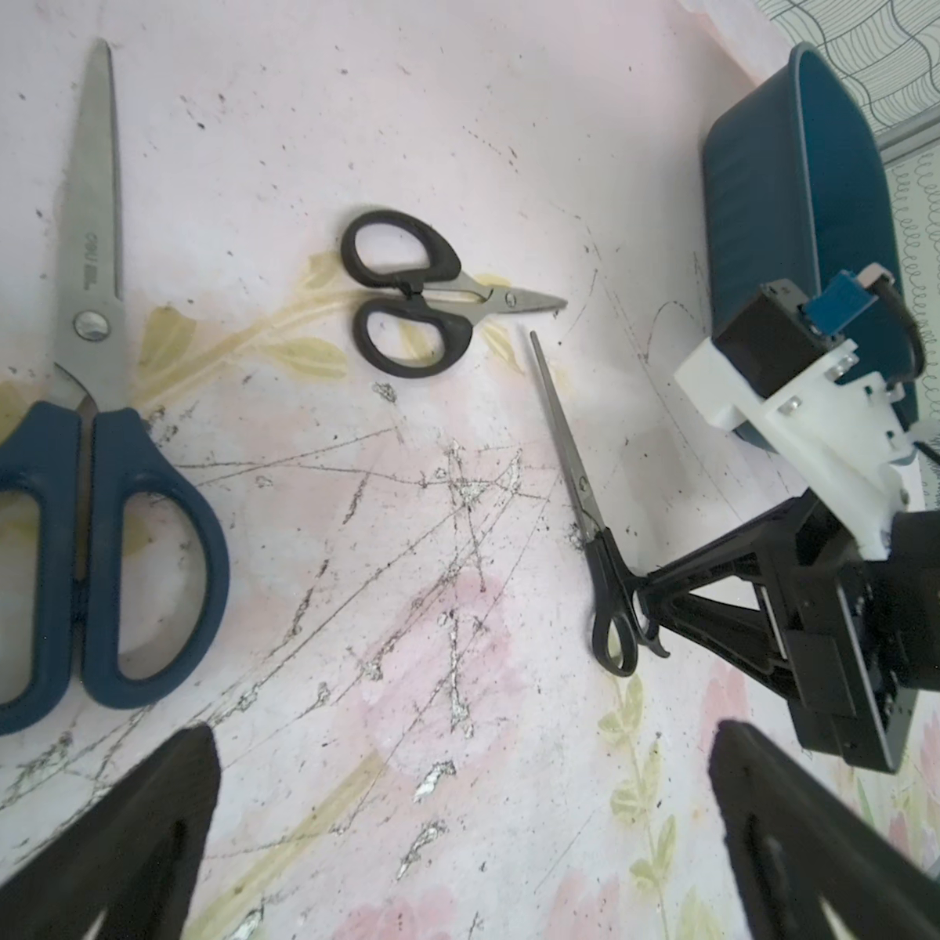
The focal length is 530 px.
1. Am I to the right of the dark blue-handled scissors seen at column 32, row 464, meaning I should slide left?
yes
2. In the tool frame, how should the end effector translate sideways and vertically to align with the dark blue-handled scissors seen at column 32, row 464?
Left by 100 mm, then up by 31 mm.
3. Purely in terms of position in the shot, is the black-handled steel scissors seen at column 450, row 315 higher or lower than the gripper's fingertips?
Higher.
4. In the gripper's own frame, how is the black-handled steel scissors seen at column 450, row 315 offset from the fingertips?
Left by 5 mm, then up by 41 mm, then forward by 150 mm.
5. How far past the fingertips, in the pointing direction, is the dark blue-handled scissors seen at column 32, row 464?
About 47 mm.
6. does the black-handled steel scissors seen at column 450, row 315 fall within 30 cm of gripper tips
yes
